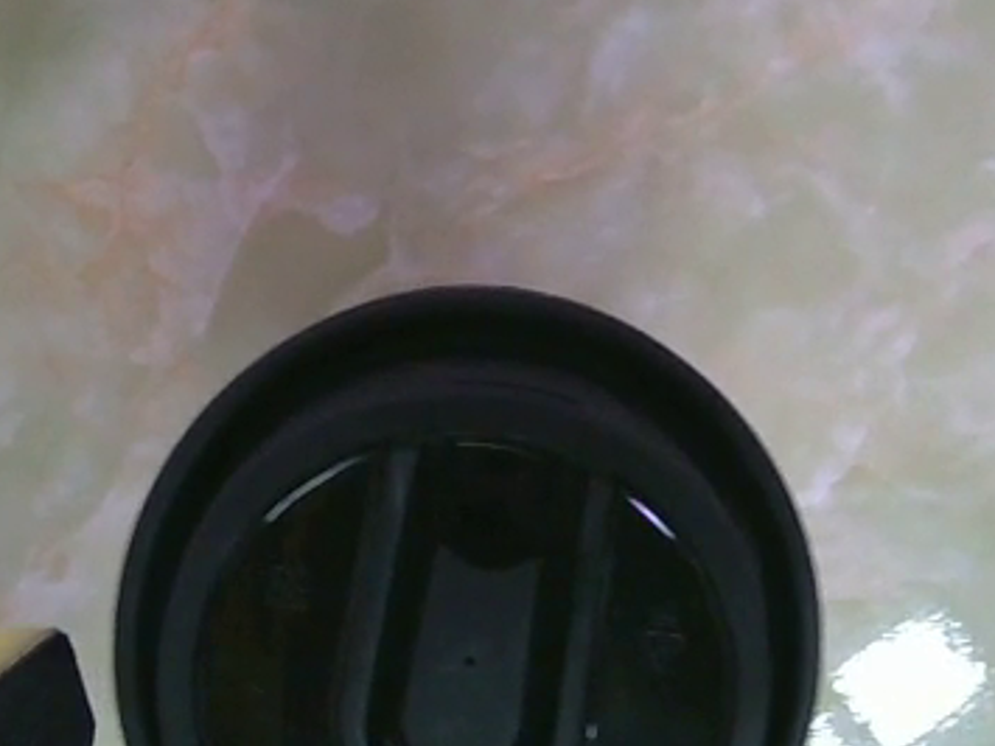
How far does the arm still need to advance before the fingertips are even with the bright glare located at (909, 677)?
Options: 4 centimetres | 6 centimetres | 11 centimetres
11 centimetres
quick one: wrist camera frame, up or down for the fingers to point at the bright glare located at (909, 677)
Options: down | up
down
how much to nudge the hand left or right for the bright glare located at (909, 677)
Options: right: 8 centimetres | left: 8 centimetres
right: 8 centimetres
